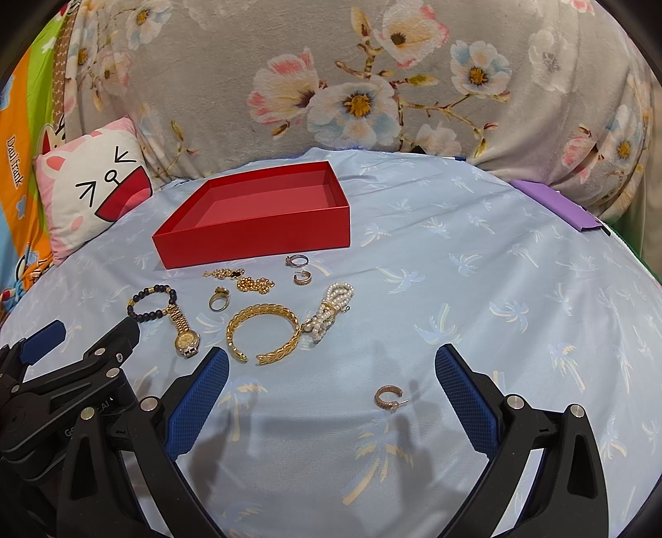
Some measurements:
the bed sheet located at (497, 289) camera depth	21.6 cm.
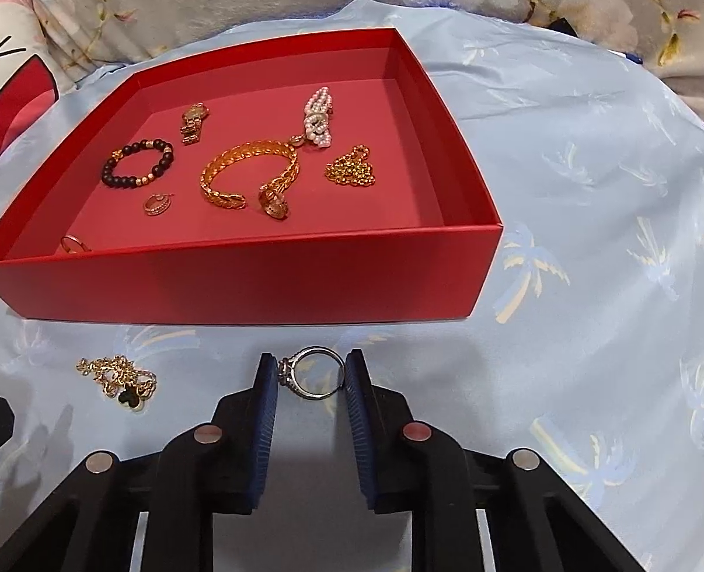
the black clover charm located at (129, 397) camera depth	11.9 cm.
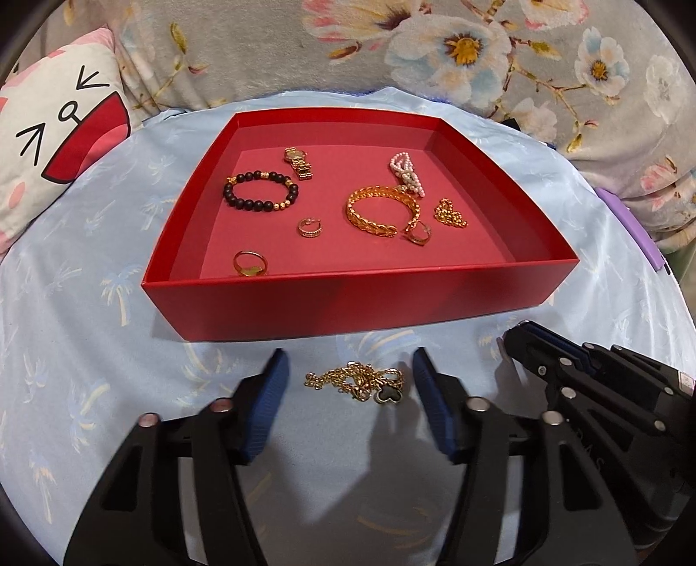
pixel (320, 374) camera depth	12.2 cm.
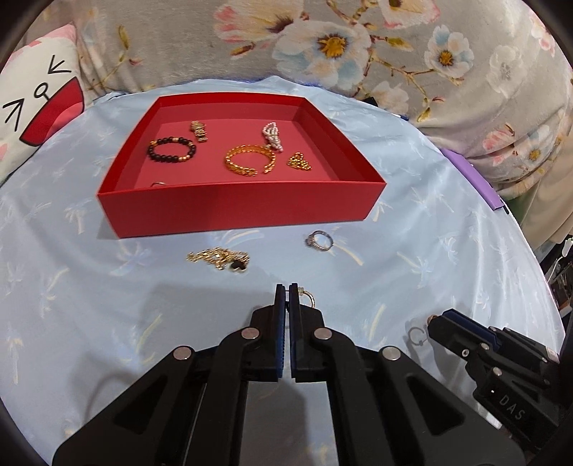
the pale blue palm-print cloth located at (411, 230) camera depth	22.8 cm.
